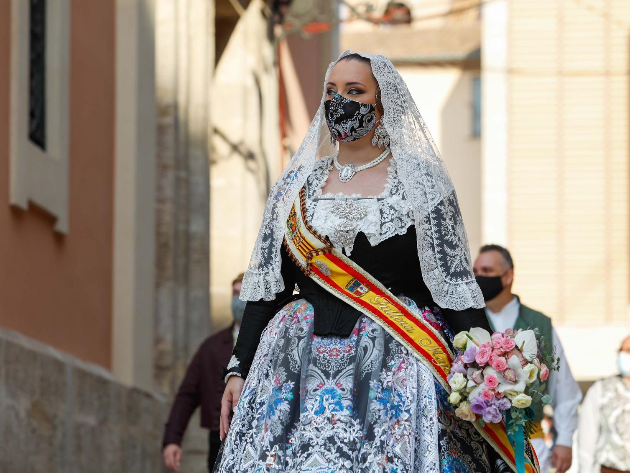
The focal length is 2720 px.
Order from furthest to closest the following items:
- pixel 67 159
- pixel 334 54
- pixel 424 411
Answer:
pixel 334 54
pixel 67 159
pixel 424 411

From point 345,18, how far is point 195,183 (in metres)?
4.40

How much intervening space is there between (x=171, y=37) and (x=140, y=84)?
81.5 inches

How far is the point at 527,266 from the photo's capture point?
6288 centimetres

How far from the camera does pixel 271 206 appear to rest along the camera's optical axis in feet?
34.3

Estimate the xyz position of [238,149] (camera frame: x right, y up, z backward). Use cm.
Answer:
(-79, 89, -2790)

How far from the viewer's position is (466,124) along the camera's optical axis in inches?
2889

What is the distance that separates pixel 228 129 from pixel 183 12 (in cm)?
466

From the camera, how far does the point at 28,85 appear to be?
1695 cm

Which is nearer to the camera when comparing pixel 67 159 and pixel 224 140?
pixel 67 159

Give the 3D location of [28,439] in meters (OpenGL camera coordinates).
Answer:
(-1.65, -1.17, -15.65)

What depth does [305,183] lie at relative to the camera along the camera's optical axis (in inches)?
409

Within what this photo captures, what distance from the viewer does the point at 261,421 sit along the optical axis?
9.52 m

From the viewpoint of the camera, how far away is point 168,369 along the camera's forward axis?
73.2ft

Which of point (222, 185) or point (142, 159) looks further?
point (222, 185)

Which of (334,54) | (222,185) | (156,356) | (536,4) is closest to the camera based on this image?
(156,356)

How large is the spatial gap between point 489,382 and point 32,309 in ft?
25.8

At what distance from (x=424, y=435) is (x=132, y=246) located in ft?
37.8

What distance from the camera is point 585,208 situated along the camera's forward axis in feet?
206

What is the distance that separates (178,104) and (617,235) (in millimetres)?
40088

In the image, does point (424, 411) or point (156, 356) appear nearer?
point (424, 411)

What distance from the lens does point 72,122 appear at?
18.8 metres

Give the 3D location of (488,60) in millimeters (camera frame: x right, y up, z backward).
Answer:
(4043, 4107, -63408)
